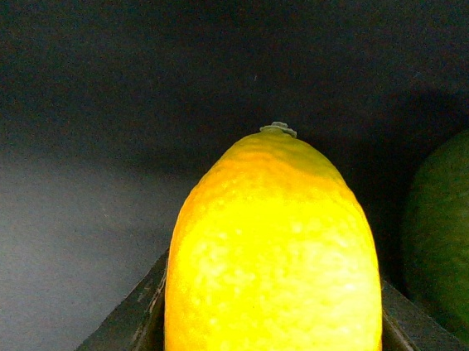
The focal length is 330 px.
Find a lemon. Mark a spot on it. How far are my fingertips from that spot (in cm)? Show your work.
Where the fingertips would meet: at (253, 260), depth: about 10.0 cm
Lemon: at (273, 295), depth: about 6.0 cm
Forward = object depth - fingertip depth = 6.0 - 10.0 = -4.0 cm
Right of the fingertips: about 0.1 cm
Down from the fingertips: about -0.2 cm
Distance = sqrt(forward^2 + right^2 + down^2) = sqrt((-4.0)^2 + 0.1^2 + (-0.2)^2) = 4.0 cm
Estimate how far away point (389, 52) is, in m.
0.12
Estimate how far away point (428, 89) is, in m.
0.12
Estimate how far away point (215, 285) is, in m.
0.06
